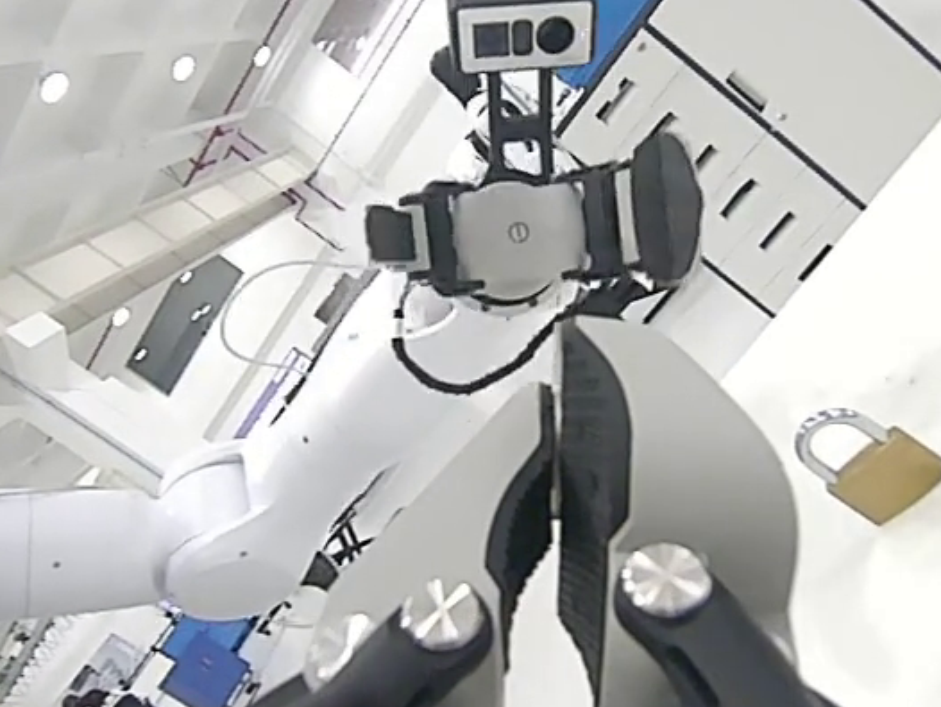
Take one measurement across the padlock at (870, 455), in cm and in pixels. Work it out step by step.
Physical size: about 4.1 cm
Opposite edges: (839, 500), (891, 426)
Size in the image = sqrt((891 - 839)^2 + (500 - 426)^2) = 90 px
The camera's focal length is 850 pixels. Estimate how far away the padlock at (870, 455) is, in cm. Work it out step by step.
Depth = focal length * physical size / size in the image = 850 * 4.1 / 90 = 38.7 cm
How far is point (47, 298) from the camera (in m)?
5.517
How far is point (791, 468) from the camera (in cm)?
51.7
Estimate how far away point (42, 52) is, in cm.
469.0
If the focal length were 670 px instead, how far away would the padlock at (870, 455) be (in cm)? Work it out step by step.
Depth = focal length * physical size / size in the image = 670 * 4.1 / 90 = 30.5 cm
